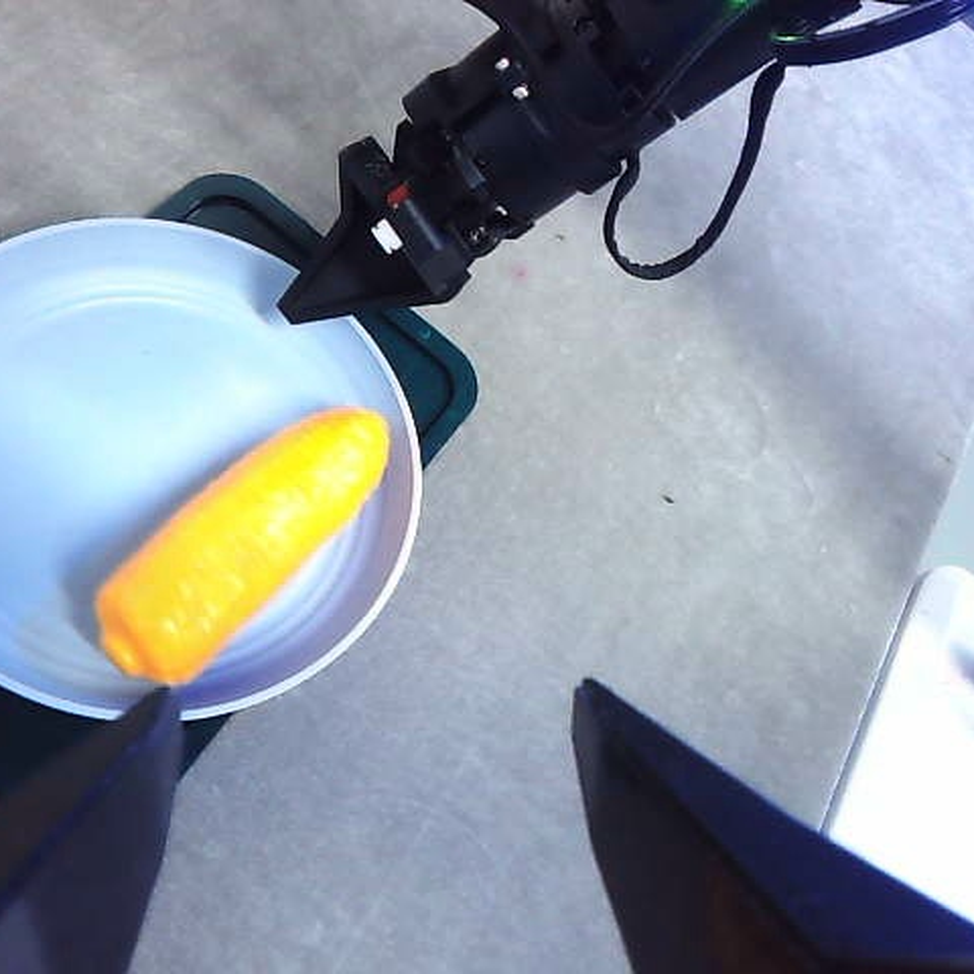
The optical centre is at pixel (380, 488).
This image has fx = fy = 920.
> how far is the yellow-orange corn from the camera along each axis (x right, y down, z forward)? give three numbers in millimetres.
(-51, 19, 325)
